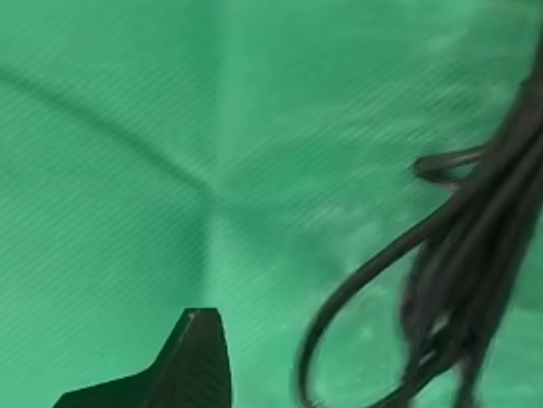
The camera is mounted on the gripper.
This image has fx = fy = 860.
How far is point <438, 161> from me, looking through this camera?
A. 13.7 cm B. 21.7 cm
B
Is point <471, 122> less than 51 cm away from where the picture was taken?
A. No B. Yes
B
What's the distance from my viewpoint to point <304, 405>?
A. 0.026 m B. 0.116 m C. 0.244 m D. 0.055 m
C
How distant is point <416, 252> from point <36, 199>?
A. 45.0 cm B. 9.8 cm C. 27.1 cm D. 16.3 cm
B
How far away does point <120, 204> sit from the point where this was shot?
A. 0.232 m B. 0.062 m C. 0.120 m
A
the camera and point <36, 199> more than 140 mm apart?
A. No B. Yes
B
